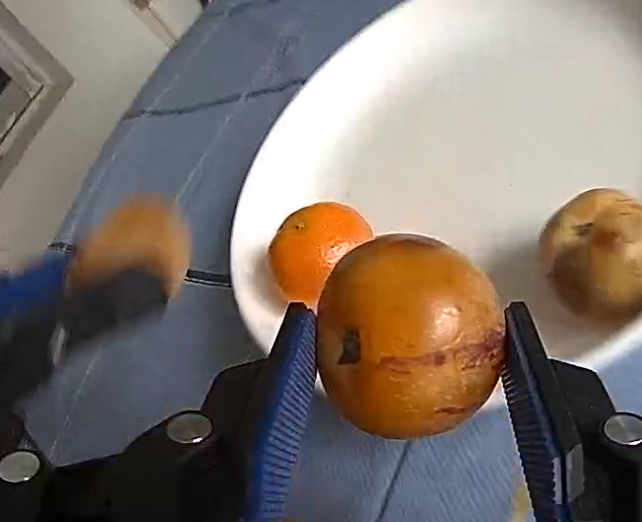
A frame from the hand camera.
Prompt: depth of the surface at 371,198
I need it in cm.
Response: About 29.8 centimetres from the camera.

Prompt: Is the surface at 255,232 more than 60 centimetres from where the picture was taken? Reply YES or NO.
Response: NO

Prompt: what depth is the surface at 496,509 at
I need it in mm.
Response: It's about 179 millimetres away.

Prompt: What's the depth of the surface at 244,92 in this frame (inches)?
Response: 19.1 inches from the camera.

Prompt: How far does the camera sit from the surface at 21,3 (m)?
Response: Roughly 1.243 metres.

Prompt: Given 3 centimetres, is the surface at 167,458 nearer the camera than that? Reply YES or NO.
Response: NO

